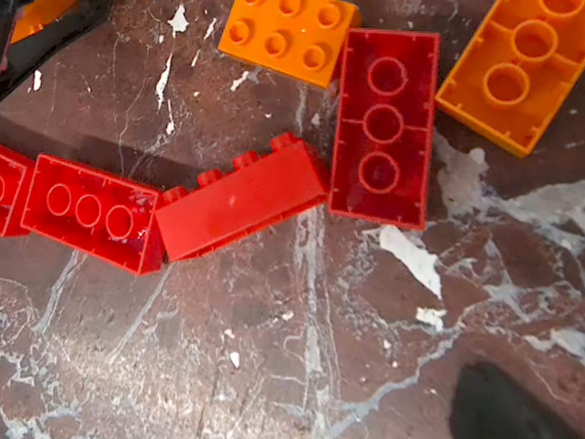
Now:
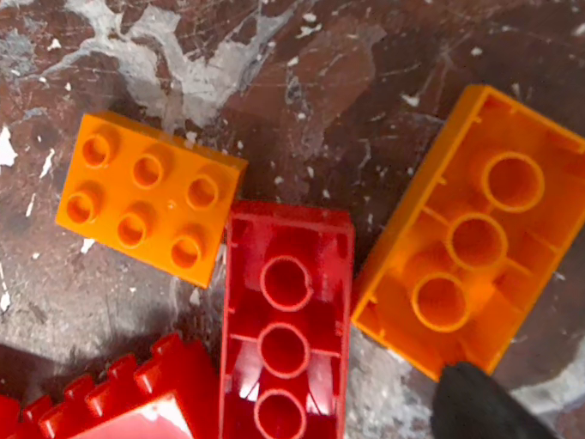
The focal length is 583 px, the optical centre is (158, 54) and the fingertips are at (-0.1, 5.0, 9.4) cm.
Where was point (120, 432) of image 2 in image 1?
[257, 174]
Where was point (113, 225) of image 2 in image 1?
[260, 44]
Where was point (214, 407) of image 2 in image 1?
[328, 167]
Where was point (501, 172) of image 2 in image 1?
out of view
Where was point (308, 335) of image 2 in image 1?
[402, 113]
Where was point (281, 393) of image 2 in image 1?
[380, 155]
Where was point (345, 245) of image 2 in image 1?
[431, 50]
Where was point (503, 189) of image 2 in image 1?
[554, 2]
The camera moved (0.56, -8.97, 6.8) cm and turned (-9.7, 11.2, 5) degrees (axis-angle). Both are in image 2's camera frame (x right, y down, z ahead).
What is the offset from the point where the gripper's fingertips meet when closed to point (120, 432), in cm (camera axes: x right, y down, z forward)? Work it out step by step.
Same point in image 1: (257, 174)
Lens distortion: small
With the camera's turn undone = (257, 174) rotated by (9.7, -11.2, -5) degrees = (147, 69)
Disparity in y = 69 − 432 = -363 px
Pixels from centre = 69 − 54 = 15 px
Depth = (focal length × move down − pixels from centre × move ahead) / disparity = (583 × (-8.97) − 15 × 6.8) / (-363) = (-5229.51 − 102) / (-363) = -5331.51 / (-363) = 14.7 cm
Right of the camera ≈ -0.9 cm
Down from the camera ≈ 8.9 cm
From the fingertips = (right, down, depth) − fingertips = (-0.9, 8.9, 14.7) − (-0.1, 5.0, 9.4) = (-0.8, 3.9, 5.3) cm
Between the fingers? no
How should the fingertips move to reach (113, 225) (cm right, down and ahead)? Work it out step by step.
Same point in image 1: (260, 44)
Lens distortion: small
With the camera's turn undone = (260, 44) rotated by (9.7, -11.2, -5) degrees = (140, -59)
Disparity in y = -59 − 225 = -284 px
Pixels from centre = -59 − 54 = -113 px
Depth = (focal length × move down − pixels from centre × move ahead) / disparity = (583 × (-8.97) − (-113) × 6.8) / (-284) = (-5229.51 − (-768.4)) / (-284) = -4461.11 / (-284) = 15.7 cm
Right of the camera ≈ -1.2 cm
Down from the camera ≈ 4.3 cm
From the fingertips = (right, down, depth) − fingertips = (-1.2, 4.3, 15.7) − (-0.1, 5.0, 9.4) = (-1.1, -0.7, 6.3) cm
Between the fingers? no
